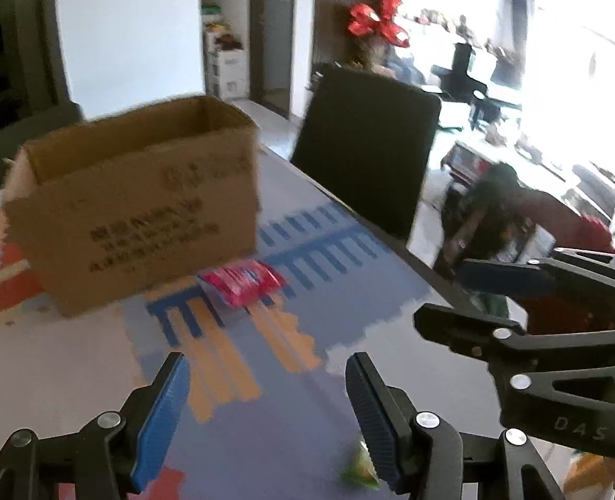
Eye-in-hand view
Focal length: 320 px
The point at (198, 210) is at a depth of 277 millimeters.
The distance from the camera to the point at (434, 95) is 636 millimeters.
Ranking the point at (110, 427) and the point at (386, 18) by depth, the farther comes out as the point at (386, 18).
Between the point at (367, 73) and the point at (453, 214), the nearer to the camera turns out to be the point at (453, 214).
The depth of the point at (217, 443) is 200 millimeters.
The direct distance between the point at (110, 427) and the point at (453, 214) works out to 646 millimeters.
